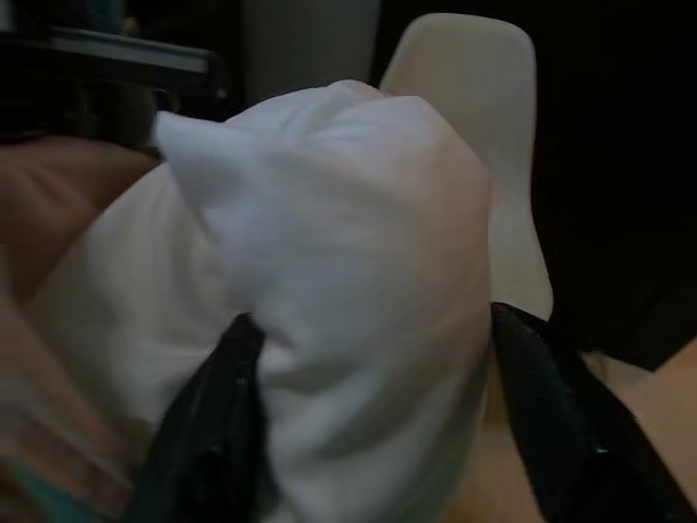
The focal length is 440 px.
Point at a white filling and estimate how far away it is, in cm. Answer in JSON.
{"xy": [349, 274], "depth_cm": 7.2}
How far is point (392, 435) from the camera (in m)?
0.081
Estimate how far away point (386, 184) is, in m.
0.073
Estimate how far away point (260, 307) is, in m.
0.080
